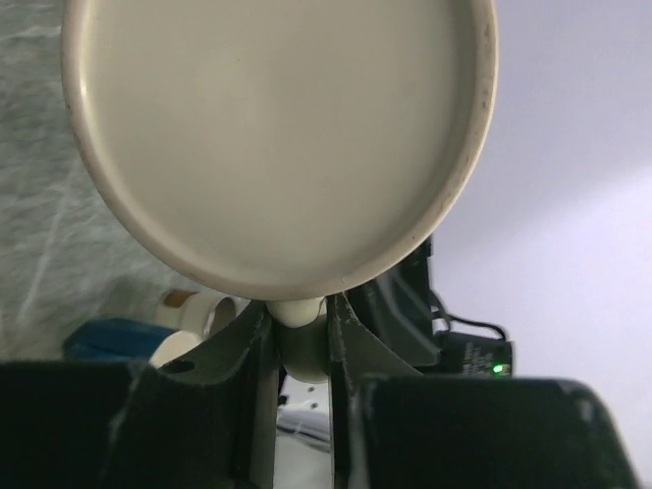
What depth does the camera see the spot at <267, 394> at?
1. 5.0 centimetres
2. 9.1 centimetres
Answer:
2
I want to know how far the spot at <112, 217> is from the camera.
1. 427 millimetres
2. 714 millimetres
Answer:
1
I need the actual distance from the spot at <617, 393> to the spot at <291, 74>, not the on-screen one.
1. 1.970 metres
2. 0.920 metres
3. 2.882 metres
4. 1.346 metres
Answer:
2
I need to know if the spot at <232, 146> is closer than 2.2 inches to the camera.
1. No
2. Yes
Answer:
1
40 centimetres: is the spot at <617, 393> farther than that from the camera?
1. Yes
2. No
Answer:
1
